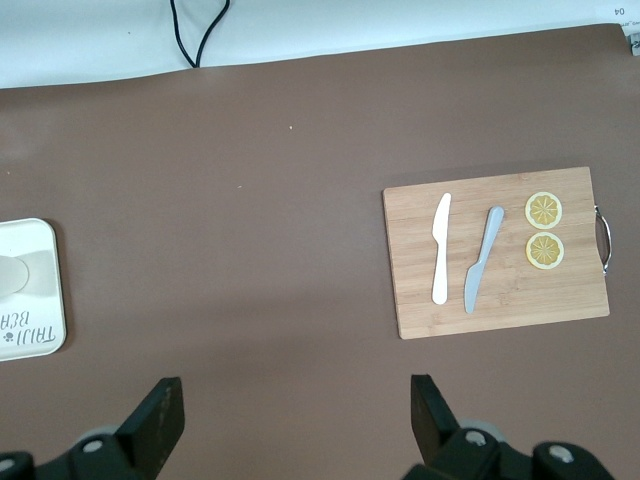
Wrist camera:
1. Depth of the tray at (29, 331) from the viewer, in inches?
24.3 inches
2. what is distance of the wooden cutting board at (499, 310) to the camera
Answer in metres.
0.603 metres
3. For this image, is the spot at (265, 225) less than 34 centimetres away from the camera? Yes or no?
No
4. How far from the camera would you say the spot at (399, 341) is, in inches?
24.2 inches
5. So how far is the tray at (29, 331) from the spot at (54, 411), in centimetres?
13.5 centimetres
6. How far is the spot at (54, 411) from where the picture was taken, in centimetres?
61.5 centimetres
